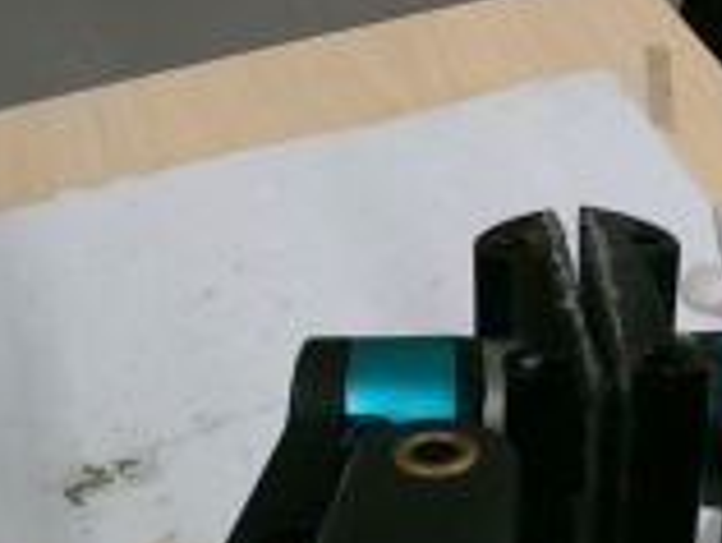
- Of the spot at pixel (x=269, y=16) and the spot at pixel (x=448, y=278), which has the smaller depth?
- the spot at pixel (x=448, y=278)
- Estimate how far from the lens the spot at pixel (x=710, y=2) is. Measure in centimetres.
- about 133.6 centimeters
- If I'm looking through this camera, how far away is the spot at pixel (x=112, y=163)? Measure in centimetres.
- about 48.8 centimeters
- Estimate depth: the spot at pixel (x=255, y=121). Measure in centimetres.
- about 50.3 centimeters
